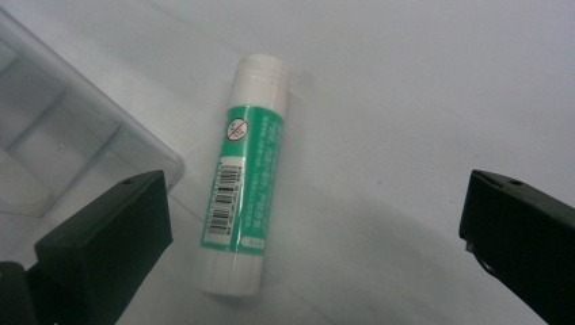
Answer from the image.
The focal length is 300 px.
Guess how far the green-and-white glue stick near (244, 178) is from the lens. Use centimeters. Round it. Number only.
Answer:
11
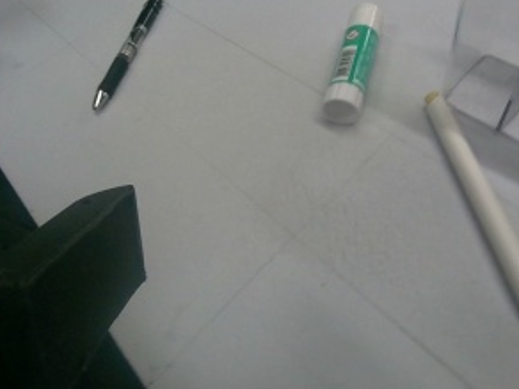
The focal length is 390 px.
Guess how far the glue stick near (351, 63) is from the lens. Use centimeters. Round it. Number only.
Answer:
26
